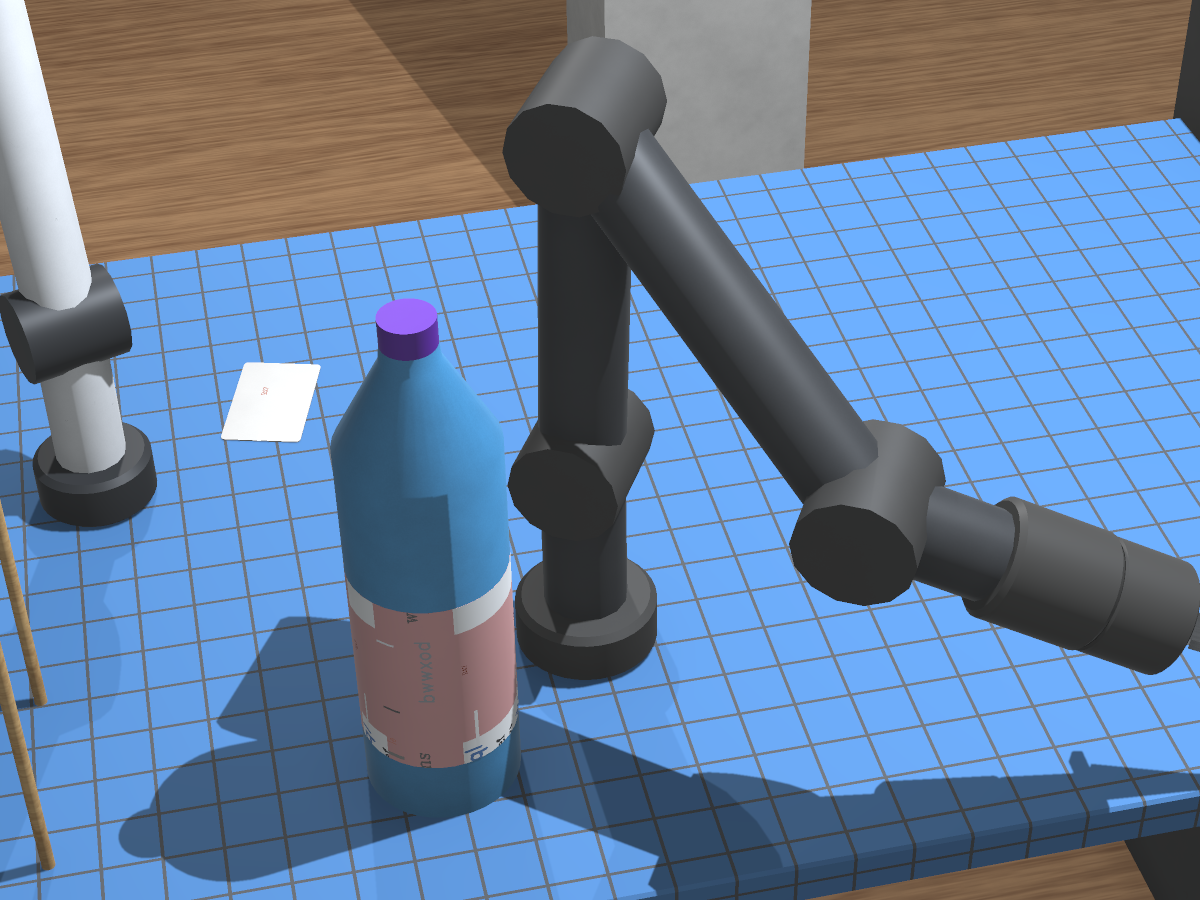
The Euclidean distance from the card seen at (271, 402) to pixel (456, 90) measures 1.82 m.
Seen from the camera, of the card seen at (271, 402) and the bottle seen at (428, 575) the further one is the card.
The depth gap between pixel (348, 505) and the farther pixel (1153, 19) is 2.30 m.
